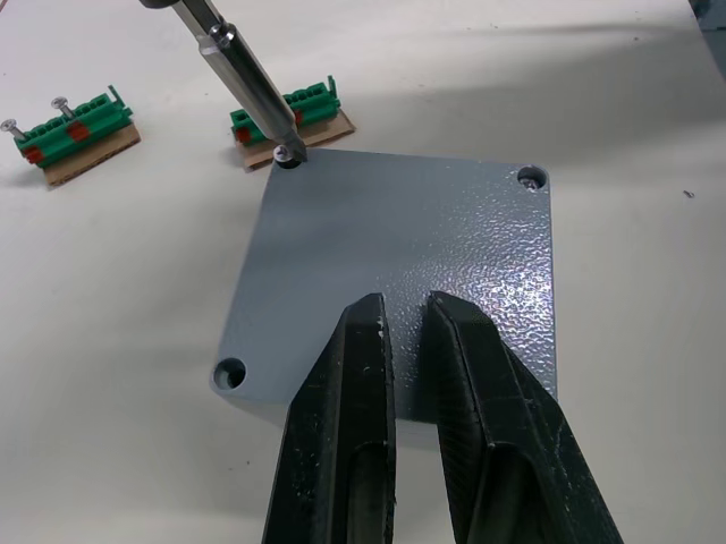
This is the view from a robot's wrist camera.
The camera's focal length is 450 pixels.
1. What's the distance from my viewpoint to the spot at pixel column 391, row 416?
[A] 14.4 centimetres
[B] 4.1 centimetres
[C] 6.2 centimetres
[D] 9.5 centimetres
C
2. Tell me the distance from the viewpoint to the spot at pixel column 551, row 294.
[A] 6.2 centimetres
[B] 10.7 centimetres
B
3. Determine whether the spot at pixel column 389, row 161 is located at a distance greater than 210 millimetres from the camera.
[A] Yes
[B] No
B
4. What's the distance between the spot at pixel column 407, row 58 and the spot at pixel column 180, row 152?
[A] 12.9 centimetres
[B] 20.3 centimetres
A
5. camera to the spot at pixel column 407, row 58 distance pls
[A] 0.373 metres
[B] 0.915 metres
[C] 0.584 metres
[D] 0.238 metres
D
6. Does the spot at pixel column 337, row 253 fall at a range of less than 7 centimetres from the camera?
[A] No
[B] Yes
A
